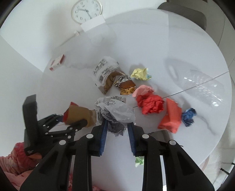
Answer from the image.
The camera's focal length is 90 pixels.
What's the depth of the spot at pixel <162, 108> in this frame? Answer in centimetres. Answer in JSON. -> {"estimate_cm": 18}
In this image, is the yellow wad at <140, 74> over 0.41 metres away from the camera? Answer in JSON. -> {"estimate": false}
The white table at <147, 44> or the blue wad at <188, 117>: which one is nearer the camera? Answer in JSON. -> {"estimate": "blue wad"}
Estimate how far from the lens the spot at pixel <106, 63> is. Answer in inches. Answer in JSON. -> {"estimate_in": 10}
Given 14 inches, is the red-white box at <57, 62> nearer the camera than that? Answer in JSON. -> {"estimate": false}
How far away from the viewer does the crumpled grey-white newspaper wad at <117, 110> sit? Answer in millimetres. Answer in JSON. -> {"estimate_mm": 107}
